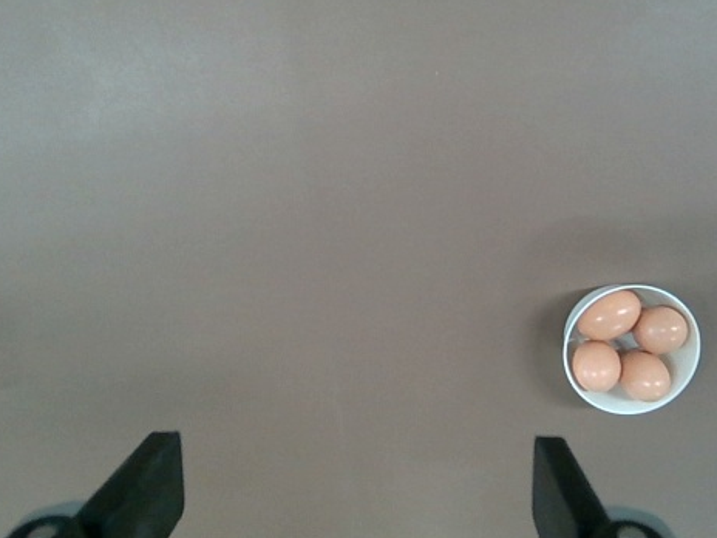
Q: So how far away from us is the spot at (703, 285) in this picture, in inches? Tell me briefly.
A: 21 inches or so.
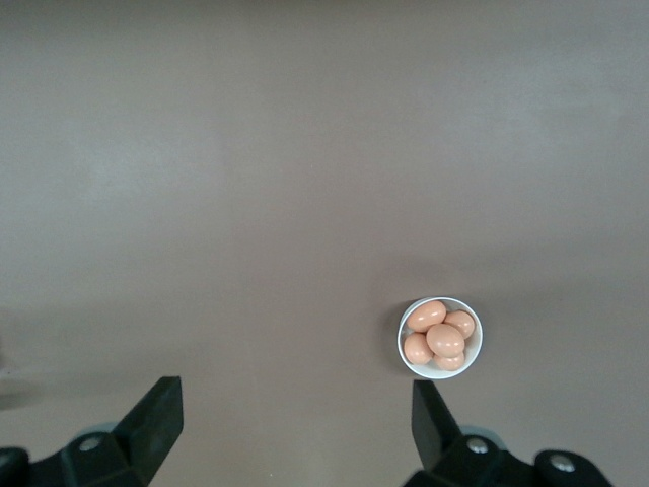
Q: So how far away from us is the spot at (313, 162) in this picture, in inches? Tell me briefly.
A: 22 inches or so.
